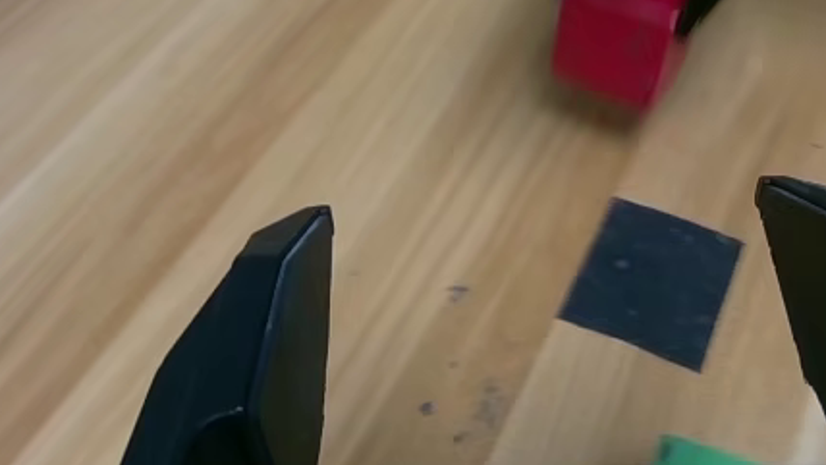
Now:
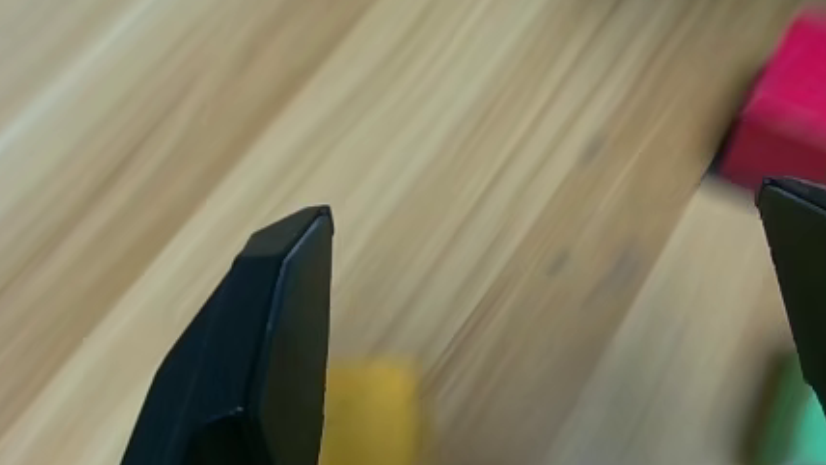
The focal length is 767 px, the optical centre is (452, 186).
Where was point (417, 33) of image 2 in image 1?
[295, 189]
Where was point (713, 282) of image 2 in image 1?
[575, 413]
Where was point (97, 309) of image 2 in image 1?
out of view
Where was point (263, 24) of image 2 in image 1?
[147, 190]
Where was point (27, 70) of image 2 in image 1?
out of view
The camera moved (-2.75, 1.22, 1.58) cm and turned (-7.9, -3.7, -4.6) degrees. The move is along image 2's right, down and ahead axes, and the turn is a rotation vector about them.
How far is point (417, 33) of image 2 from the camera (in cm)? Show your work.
In image 1: (295, 189)
Lens distortion: small
Corrected for the turn = (295, 189) rotated by (7.9, 3.7, 4.6) degrees = (349, 73)
Parallax in x = 349 - 417 = -68 px
Pixels from centre = 349 - 452 = -103 px
Depth = (focal length · move right - pixels from centre · move ahead) / parallax = (767 · (-2.75) - (-103) · 1.58) / (-68) = (-2109.25 - (-162.74)) / (-68) = -1946.51 / (-68) = 28.6 cm
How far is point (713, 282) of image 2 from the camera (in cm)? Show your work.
In image 1: (575, 413)
Lens distortion: small
Corrected for the turn = (575, 413) rotated by (7.9, 3.7, 4.6) degrees = (608, 315)
Parallax in x = 608 - 713 = -105 px
Pixels from centre = 608 - 452 = 156 px
Depth = (focal length · move right - pixels from centre · move ahead) / parallax = (767 · (-2.75) - 156 · 1.58) / (-105) = (-2109.25 - 246.48) / (-105) = -2355.73 / (-105) = 22.4 cm
